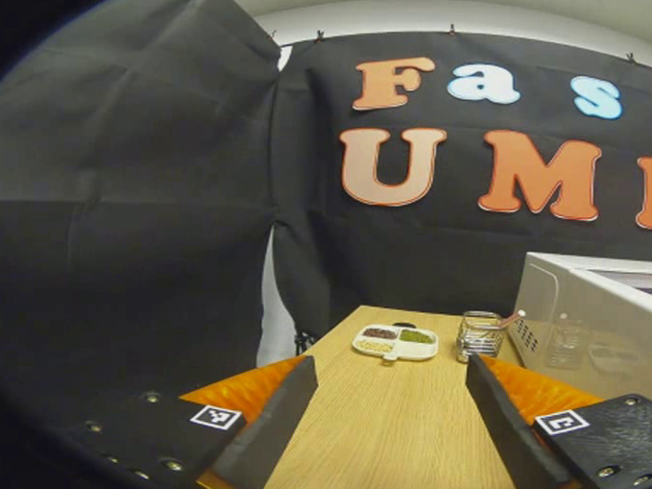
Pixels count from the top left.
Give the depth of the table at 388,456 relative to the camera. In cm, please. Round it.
Approx. 26 cm.
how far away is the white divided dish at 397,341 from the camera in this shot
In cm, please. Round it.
Approx. 60 cm.
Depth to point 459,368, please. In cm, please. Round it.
Approx. 48 cm.
